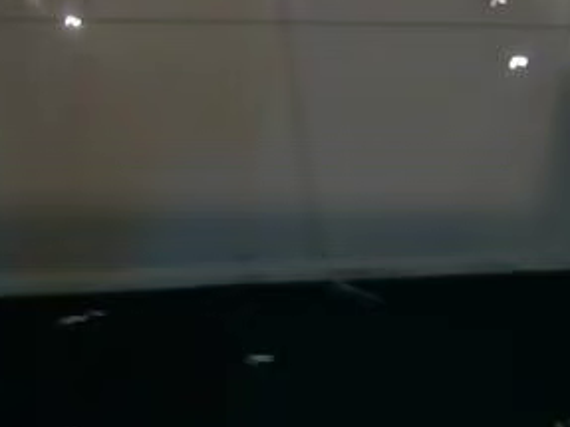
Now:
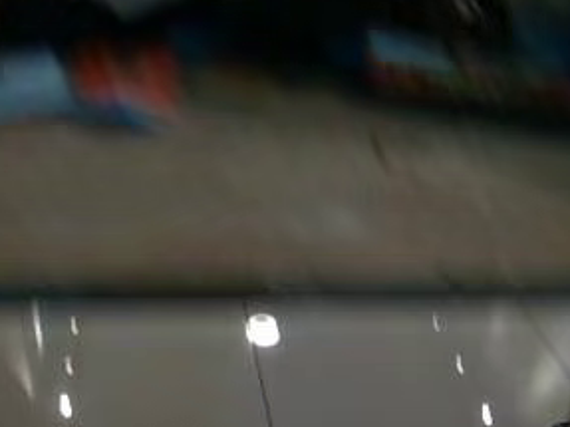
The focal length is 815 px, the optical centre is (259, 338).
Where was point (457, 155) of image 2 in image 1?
out of view
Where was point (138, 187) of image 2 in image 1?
out of view
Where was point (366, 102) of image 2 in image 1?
out of view
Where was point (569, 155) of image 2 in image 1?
out of view
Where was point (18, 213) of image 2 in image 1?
out of view
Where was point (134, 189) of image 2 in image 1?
out of view
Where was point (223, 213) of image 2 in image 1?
out of view
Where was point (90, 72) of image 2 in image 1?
out of view
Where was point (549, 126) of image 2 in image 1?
out of view
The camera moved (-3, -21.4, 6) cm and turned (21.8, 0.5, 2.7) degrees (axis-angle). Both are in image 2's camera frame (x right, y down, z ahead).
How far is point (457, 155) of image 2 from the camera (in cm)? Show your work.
In image 1: out of view, so can't triangulate
Depth by eye ≈ 41.6 cm
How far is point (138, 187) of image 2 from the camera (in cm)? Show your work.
In image 1: out of view, so can't triangulate
Depth by eye ≈ 37.5 cm
